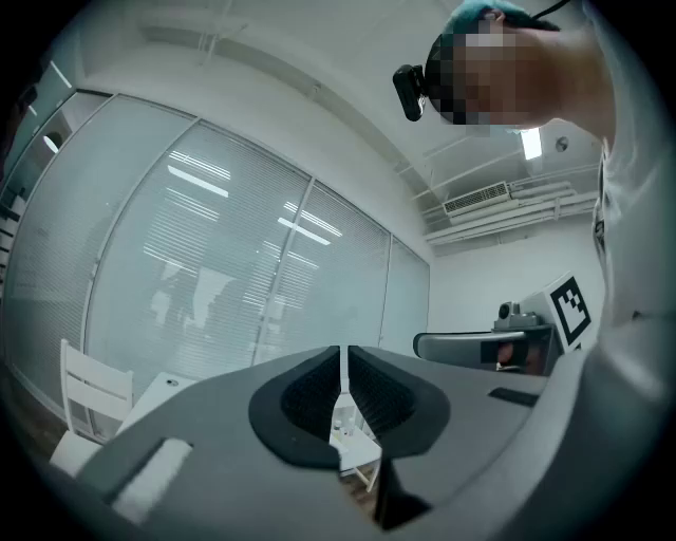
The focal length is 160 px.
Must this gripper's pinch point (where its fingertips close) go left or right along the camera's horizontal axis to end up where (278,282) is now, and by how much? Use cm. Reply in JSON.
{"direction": "left", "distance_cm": 40.0}

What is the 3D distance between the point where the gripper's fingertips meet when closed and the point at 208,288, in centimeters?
97.3

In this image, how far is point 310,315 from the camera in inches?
42.95

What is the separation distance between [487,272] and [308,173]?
2.528 m

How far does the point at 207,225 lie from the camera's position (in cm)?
76.1

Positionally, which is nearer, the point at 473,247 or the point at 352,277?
the point at 352,277

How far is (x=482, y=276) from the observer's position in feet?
5.889

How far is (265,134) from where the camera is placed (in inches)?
39.65

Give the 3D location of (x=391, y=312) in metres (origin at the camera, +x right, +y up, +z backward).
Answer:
(0.549, -0.448, -1.607)

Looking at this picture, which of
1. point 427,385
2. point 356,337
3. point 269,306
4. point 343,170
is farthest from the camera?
point 343,170

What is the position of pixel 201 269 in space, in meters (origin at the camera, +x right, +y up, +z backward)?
(-0.769, -0.001, -0.726)

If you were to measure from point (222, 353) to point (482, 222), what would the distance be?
111.26 inches

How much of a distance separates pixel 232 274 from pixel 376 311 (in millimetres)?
1231

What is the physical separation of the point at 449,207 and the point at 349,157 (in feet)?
4.742

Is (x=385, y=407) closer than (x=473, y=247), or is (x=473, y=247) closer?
(x=385, y=407)

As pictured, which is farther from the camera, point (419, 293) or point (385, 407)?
point (419, 293)

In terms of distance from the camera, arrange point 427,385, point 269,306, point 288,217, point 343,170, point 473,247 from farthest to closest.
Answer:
point 473,247 → point 343,170 → point 288,217 → point 269,306 → point 427,385

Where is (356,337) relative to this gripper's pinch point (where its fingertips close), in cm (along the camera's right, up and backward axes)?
(13.9, -52.7, -118.7)

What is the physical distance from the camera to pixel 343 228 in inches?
54.17

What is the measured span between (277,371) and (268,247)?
1.027 meters

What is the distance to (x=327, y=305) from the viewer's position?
1.187 metres

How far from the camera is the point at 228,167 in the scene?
0.842m

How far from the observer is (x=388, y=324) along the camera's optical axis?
155.1 centimetres

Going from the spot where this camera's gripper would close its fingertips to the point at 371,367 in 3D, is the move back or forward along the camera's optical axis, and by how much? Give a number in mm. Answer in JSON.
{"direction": "back", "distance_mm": 25}

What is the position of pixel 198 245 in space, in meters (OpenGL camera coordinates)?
(-0.798, 0.137, -0.723)

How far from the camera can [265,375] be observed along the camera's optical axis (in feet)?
0.208

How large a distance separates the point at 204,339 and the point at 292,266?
0.700 metres
